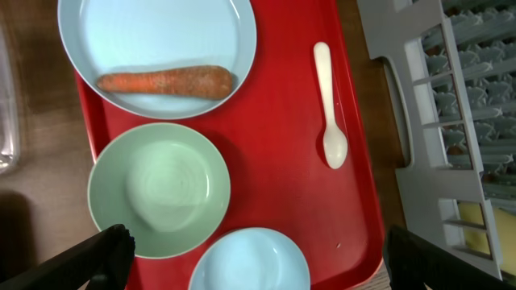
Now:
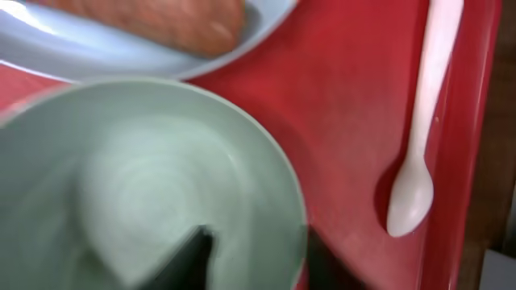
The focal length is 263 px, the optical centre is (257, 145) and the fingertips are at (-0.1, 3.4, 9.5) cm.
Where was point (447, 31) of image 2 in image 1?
[325, 62]
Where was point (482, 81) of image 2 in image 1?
[350, 82]
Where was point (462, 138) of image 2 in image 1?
[350, 110]
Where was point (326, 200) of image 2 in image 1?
[292, 157]
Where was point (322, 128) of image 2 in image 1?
[279, 122]
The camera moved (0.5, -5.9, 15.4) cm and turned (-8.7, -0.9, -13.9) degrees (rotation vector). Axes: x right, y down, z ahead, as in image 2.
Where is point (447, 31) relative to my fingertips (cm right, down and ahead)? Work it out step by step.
Same point in image 1: (325, 62)
Lens distortion: small
Corrected for the turn = (325, 62) rotated by (8.7, 0.9, 13.9) degrees = (358, 36)
Parallax in x = 358 - 447 = -89 px
Pixels from centre = 358 - 257 = 101 px
Depth = (focal length * move right - pixels from centre * move ahead) / parallax = (263 * 0.5 - 101 * 15.4) / (-89) = (131.5 - 1555.4) / (-89) = -1423.9 / (-89) = 16.0 cm
Right of the camera: about 11.7 cm
Down from the camera: about -7.2 cm
From the fingertips = (right, down, depth) - fingertips = (11.7, -7.2, 16.0) - (-0.1, 3.4, 9.5) = (11.8, -10.6, 6.5) cm
Between the fingers? no
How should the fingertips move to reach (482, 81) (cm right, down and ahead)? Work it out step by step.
Same point in image 1: (350, 82)
Lens distortion: small
Corrected for the turn = (350, 82) rotated by (8.7, 0.9, 13.9) degrees = (377, 64)
Parallax in x = 377 - 482 = -105 px
Pixels from centre = 377 - 257 = 120 px
Depth = (focal length * move right - pixels from centre * move ahead) / parallax = (263 * 0.5 - 120 * 15.4) / (-105) = (131.5 - 1848) / (-105) = -1716.5 / (-105) = 16.3 cm
Right of the camera: about 14.2 cm
Down from the camera: about -4.1 cm
From the fingertips = (right, down, depth) - fingertips = (14.2, -4.1, 16.3) - (-0.1, 3.4, 9.5) = (14.3, -7.5, 6.8) cm
Between the fingers? no
